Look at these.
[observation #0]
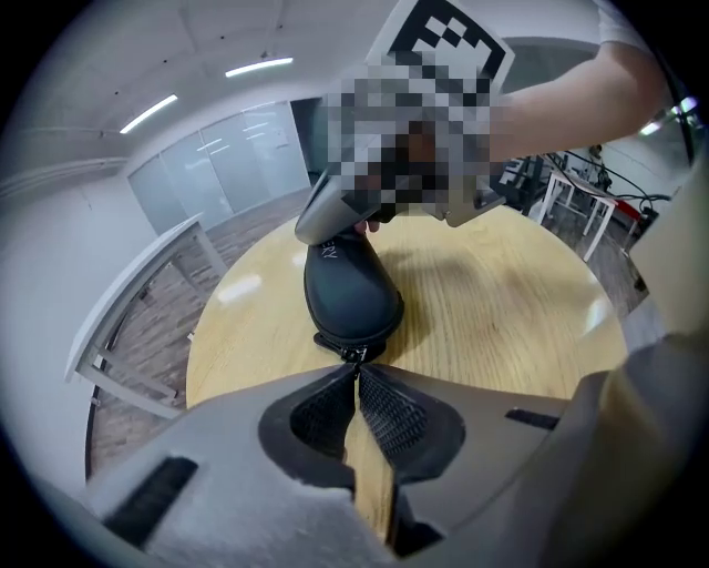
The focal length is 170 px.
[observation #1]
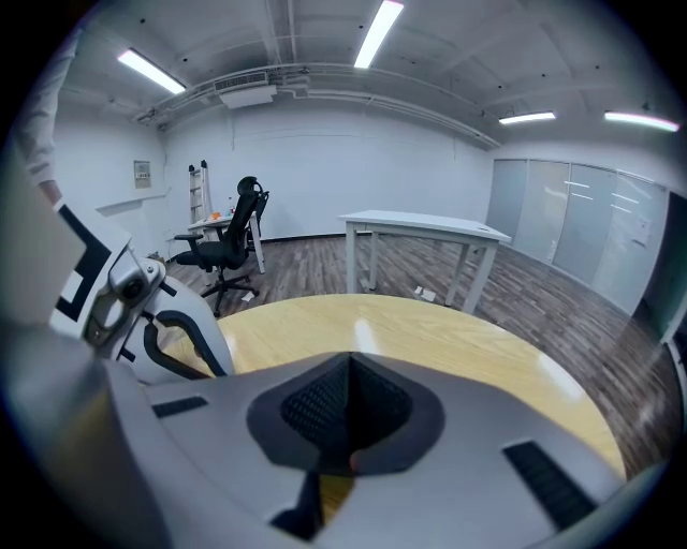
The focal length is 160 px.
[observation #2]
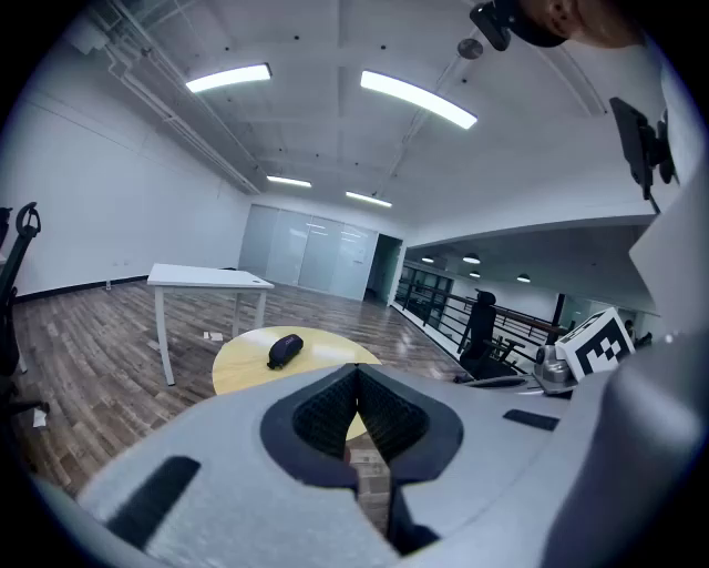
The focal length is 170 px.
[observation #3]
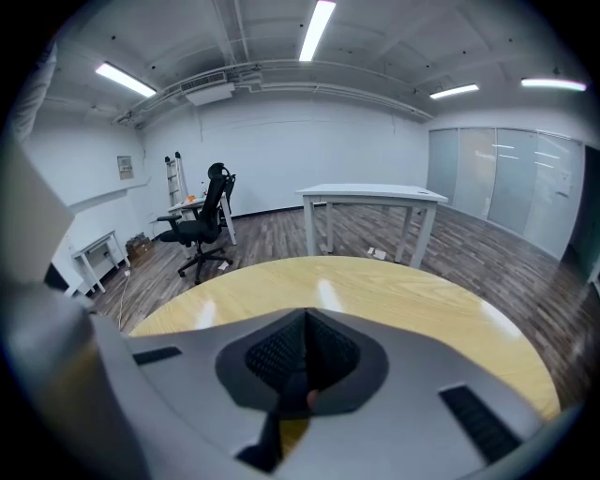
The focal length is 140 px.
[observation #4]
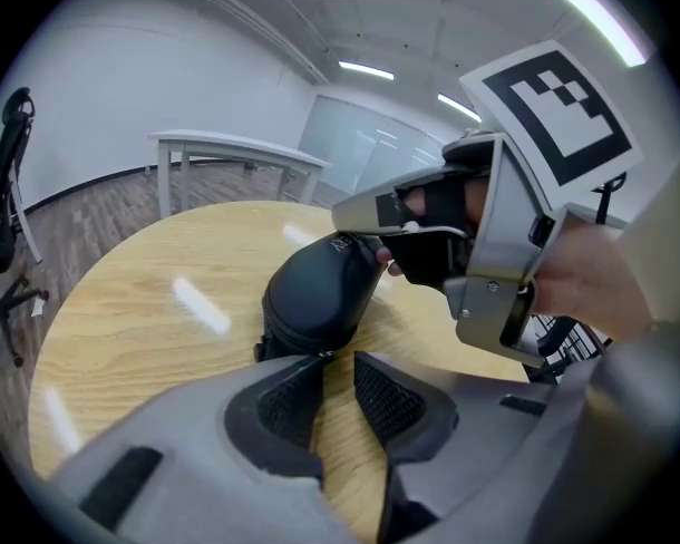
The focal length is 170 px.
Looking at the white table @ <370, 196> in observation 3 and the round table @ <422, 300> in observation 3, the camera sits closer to the round table.
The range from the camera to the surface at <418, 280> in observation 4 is 0.15 m.
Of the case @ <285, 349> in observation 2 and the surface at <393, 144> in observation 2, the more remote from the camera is the surface at <393, 144> in observation 2.
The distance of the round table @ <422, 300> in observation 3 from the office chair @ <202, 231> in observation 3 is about 1.60 m.
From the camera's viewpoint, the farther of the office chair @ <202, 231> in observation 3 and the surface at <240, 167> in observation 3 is the surface at <240, 167> in observation 3.
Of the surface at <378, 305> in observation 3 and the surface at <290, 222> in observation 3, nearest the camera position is the surface at <378, 305> in observation 3.
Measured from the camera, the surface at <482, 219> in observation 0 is 0.24 m away.
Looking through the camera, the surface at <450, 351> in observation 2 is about 2.54 m away.
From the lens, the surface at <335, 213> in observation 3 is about 3.04 m away.
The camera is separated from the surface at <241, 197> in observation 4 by 1.86 m.
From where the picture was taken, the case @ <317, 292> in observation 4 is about 0.10 m away.
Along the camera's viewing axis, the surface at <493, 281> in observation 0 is 0.15 m out.
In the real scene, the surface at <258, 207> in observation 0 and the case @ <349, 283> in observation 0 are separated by 4.62 m, point to point.
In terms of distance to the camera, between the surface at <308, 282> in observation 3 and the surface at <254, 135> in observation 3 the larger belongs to the surface at <254, 135> in observation 3.
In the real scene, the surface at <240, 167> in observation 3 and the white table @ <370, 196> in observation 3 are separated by 3.21 m, point to point.
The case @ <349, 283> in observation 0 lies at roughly 0.11 m from the camera.
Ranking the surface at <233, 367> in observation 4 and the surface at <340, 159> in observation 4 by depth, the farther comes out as the surface at <340, 159> in observation 4.
